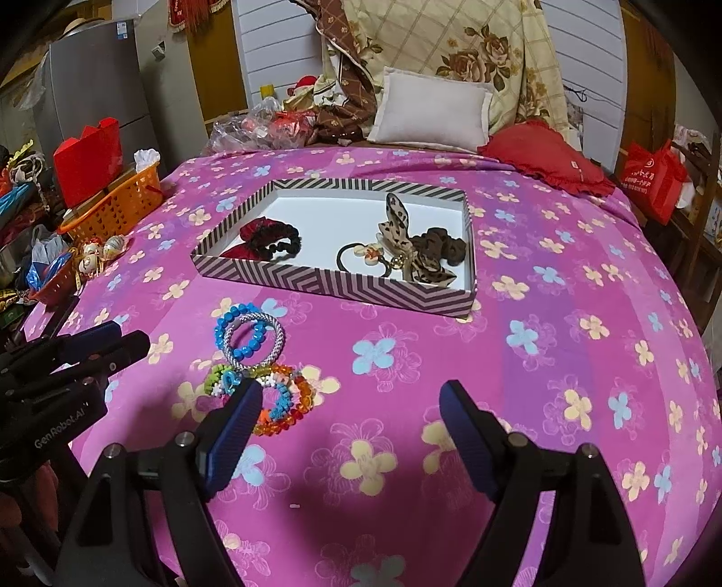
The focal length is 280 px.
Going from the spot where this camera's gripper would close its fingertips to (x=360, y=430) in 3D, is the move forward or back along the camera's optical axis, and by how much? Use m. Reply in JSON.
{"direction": "forward", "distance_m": 0.056}

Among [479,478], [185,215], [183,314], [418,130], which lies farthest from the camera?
[418,130]

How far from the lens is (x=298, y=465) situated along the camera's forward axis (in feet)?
0.558

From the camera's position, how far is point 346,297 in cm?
27.3

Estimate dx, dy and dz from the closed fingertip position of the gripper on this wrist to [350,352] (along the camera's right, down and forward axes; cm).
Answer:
(0.1, 0.1, 10.4)

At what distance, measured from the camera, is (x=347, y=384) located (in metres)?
0.213

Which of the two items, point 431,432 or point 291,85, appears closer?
point 431,432

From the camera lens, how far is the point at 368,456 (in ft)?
0.564

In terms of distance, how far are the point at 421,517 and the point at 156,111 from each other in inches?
84.84

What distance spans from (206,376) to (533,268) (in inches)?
15.11

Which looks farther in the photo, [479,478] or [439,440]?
[439,440]

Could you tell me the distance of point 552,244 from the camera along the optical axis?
12.61 inches

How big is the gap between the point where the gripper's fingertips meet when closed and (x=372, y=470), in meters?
0.083

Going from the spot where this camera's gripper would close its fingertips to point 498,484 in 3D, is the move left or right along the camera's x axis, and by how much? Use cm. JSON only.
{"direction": "right", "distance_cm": 4.2}

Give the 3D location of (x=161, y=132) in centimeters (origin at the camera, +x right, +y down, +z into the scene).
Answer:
(-123.0, -116.1, 123.2)

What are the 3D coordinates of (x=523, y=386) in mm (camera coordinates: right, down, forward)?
(147, 65, 191)

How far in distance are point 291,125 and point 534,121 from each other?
0.875m

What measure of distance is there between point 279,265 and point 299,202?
222 millimetres

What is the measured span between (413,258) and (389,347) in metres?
0.103

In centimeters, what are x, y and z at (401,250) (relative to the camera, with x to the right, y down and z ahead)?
(5.9, -6.5, 29.7)

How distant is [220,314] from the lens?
278 mm

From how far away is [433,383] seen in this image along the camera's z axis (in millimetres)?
206

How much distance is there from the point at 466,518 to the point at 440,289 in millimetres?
182

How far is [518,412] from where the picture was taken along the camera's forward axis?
0.177 metres

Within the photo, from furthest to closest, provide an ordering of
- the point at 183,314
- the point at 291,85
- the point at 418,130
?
the point at 291,85
the point at 418,130
the point at 183,314

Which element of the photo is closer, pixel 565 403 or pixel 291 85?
pixel 565 403

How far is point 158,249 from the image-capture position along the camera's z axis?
1.341 ft
